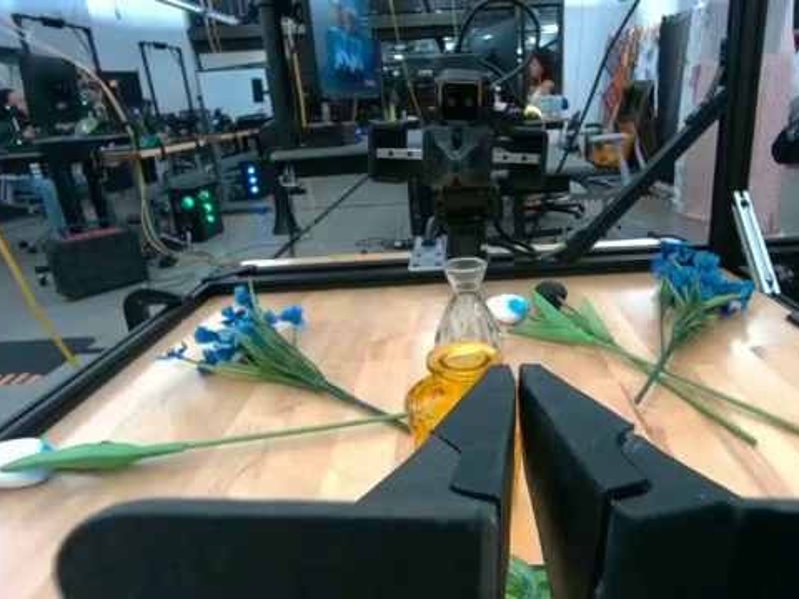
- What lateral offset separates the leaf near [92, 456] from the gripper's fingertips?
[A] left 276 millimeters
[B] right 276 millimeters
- A
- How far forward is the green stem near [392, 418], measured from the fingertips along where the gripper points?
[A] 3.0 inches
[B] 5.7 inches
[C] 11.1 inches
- C
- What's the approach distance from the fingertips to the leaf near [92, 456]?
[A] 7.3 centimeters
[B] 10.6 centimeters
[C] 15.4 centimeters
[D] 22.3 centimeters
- D
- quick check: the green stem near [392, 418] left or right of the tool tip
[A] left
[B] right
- A
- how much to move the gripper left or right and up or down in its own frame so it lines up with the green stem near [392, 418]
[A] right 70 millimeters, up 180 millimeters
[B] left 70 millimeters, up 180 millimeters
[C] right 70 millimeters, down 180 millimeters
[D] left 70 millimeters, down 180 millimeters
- D
